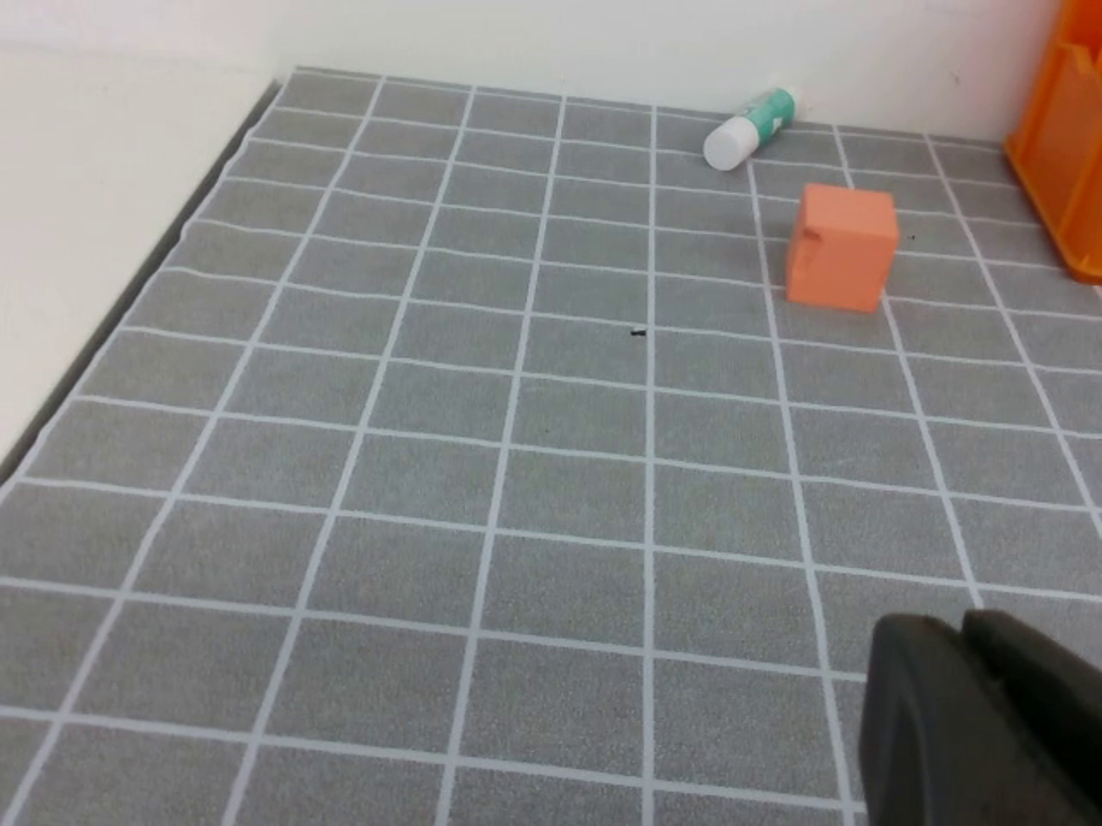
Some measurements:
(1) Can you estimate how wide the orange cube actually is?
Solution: Approximately 1.5 in.
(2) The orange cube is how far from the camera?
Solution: Approximately 16.1 in.
